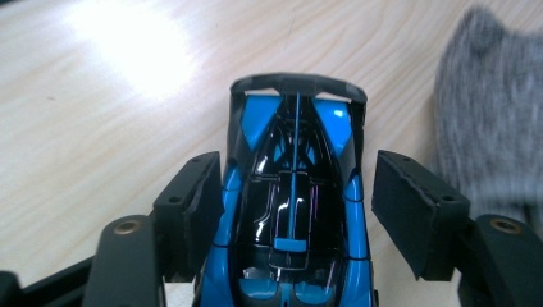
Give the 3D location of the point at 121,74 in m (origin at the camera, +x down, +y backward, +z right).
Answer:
(-0.055, -0.192, -0.105)

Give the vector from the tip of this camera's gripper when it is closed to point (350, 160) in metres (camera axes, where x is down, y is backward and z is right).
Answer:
(-0.004, -0.011, 0.026)

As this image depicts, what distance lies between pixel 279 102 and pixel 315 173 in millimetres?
42

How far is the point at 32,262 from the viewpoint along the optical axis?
126mm

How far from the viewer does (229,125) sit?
13.2cm

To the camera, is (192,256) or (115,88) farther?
(115,88)

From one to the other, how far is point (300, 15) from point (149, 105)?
5.73 inches

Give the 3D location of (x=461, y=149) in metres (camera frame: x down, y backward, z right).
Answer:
(-0.002, -0.139, 0.096)

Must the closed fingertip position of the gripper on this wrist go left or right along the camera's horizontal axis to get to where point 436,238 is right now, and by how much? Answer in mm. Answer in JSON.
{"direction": "right", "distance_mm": 29}

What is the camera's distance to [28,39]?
8.27 inches

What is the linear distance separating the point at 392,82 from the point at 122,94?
183mm

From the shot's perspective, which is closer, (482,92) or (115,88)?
(482,92)

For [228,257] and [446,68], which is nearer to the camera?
[228,257]

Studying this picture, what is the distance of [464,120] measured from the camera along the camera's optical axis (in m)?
0.14

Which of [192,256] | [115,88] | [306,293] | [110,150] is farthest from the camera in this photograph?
[115,88]

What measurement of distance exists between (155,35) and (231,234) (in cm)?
18.5

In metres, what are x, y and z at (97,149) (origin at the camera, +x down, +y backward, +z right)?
(-0.003, -0.158, -0.100)

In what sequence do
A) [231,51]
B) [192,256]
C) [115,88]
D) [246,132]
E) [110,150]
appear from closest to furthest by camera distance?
[192,256] < [246,132] < [110,150] < [115,88] < [231,51]

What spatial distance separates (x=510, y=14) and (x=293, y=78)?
233 millimetres

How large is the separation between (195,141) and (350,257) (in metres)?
0.10

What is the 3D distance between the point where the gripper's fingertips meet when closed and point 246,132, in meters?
0.03

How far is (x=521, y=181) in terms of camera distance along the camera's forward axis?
10.8cm

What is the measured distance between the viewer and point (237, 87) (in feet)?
0.47

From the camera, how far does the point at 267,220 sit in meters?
0.11

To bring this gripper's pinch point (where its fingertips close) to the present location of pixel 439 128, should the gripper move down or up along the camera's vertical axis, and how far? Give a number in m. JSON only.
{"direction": "up", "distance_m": 0.021}

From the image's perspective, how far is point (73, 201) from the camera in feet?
0.46

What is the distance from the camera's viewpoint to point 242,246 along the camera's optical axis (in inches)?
4.09
